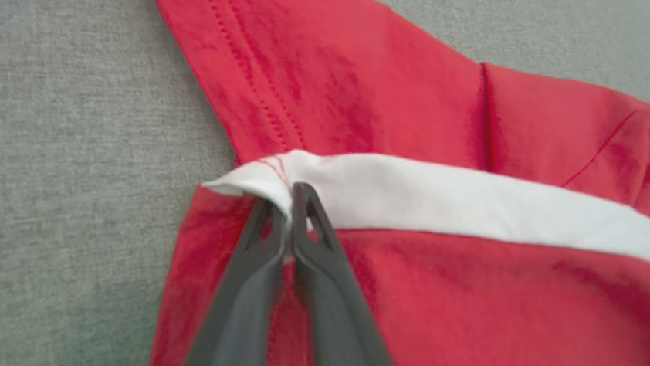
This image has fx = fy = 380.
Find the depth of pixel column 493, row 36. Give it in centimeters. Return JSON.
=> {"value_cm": 20.5}
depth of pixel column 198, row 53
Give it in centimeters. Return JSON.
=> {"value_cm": 10.7}
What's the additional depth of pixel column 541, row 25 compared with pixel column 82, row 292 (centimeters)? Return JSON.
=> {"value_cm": 15.4}
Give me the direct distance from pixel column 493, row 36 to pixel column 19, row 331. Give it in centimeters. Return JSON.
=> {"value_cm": 23.1}
